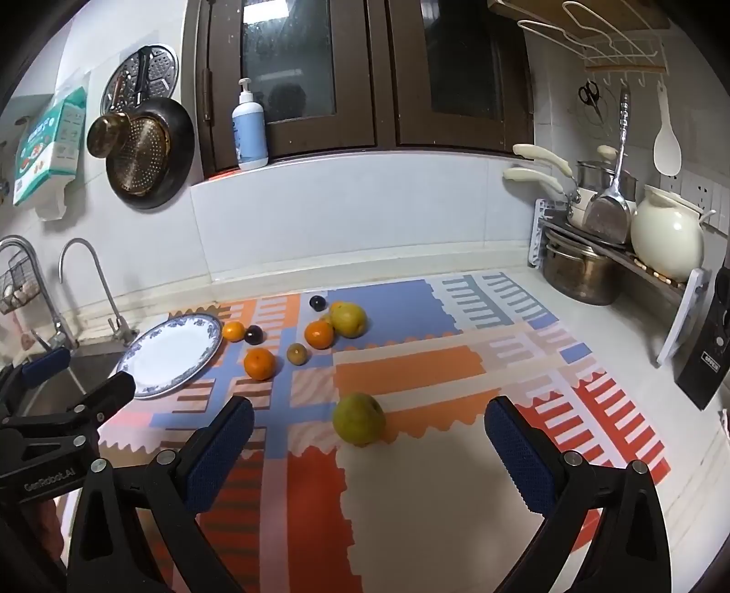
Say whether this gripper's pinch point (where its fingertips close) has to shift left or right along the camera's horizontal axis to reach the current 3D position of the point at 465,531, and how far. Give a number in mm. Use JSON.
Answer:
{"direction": "right", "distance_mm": 75}

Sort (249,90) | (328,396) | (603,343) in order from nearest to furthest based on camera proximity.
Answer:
(328,396) < (603,343) < (249,90)

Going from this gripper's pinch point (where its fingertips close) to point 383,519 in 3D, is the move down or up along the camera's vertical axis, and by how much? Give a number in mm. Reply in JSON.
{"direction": "down", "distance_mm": 130}

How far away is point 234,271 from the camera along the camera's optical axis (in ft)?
1.70

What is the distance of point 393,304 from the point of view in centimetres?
47.0

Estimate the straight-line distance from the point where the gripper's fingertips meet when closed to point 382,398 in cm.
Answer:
18.0

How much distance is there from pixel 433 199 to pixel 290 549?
0.57 metres

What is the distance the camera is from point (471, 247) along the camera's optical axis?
1.855 feet

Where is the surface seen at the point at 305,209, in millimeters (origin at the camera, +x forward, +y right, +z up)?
(480, -118, 190)

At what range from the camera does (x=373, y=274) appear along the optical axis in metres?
0.55

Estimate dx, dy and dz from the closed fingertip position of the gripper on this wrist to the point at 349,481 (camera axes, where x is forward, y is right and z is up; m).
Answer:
(0.087, -0.019, -0.111)

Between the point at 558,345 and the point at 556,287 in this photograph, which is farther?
the point at 556,287

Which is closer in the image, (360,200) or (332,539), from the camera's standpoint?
(332,539)

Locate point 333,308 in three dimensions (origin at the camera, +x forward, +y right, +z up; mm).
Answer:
(430, -56, 8)

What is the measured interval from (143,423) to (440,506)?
358 millimetres

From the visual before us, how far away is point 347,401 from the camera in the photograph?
24.5 centimetres

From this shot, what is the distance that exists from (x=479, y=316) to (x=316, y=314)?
265 mm

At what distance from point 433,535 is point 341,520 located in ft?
0.25

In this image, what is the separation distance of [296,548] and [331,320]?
301mm

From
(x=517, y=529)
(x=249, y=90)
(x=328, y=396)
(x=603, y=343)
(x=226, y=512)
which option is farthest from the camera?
(x=249, y=90)

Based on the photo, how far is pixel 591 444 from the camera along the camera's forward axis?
204mm

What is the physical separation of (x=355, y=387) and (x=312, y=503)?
147mm

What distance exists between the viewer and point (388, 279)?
1.807ft

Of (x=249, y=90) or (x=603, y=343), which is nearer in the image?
(x=603, y=343)

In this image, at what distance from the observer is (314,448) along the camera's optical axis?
0.25 m

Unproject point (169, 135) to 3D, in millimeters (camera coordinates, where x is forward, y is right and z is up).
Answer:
(315, -343, 306)

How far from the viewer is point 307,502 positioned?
0.20m
